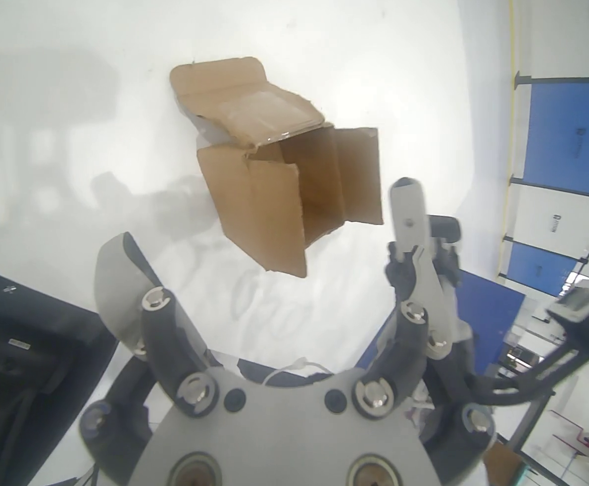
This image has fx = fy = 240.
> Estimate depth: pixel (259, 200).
~0.14 meters.
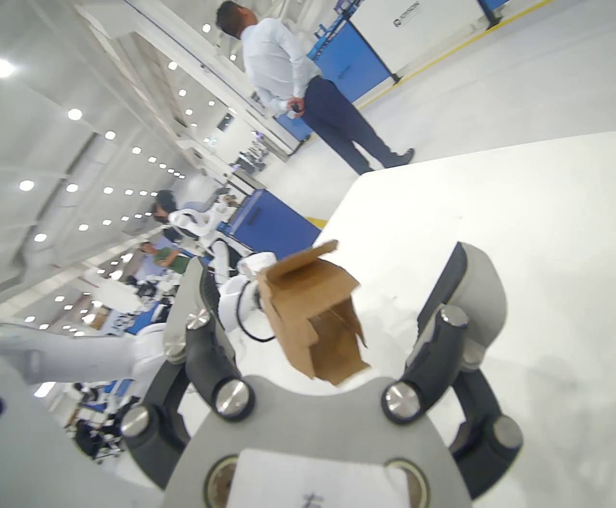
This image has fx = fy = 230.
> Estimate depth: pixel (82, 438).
~3.26 meters.
